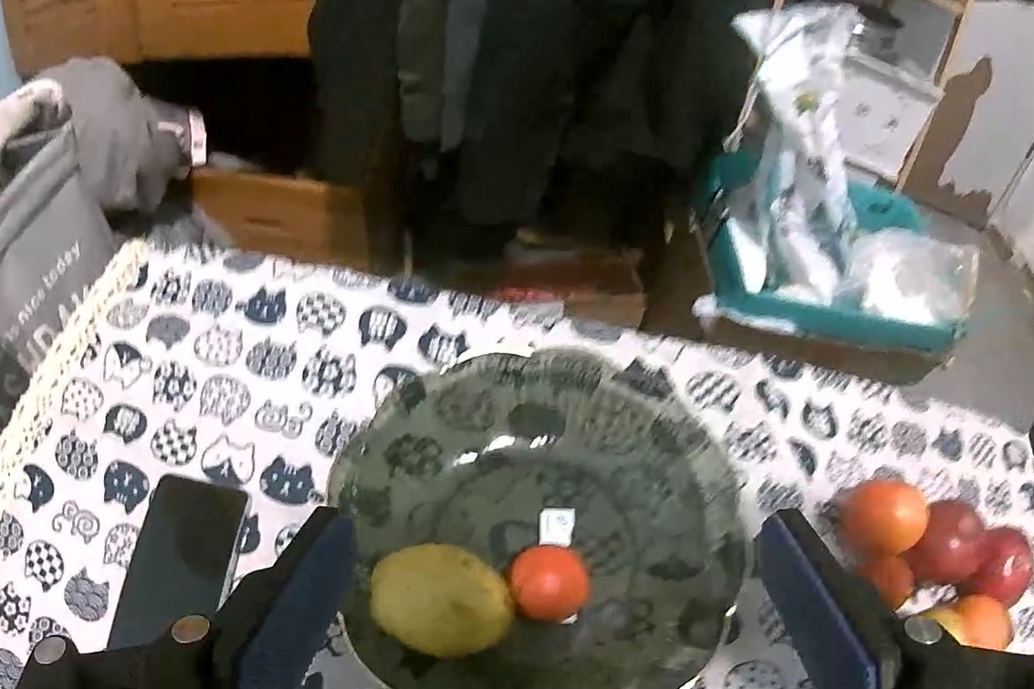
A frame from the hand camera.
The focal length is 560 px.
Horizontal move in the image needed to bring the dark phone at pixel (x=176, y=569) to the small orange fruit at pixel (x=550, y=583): right.
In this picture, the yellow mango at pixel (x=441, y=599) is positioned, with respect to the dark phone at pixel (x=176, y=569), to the right.
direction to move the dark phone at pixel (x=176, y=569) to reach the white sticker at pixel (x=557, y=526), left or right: right
